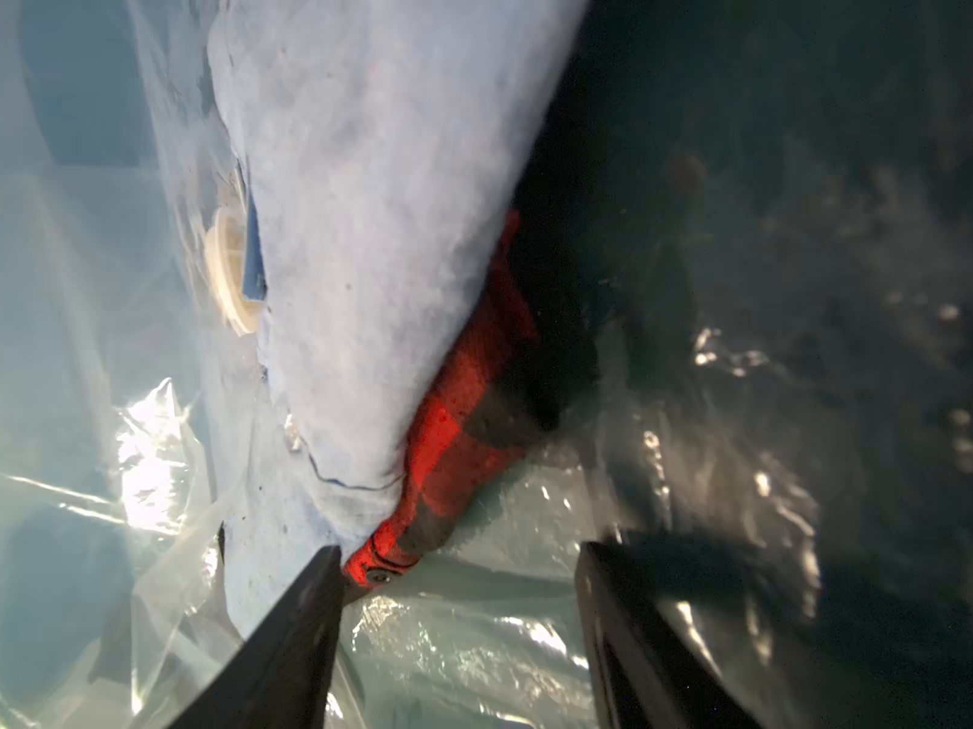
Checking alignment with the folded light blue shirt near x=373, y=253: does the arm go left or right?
Left
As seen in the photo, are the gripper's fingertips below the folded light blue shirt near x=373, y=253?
Yes
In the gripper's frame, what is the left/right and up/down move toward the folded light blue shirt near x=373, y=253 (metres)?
Left by 0.015 metres / up by 0.068 metres
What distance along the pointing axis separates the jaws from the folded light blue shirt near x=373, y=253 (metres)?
~0.014 metres
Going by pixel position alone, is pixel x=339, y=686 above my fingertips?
No
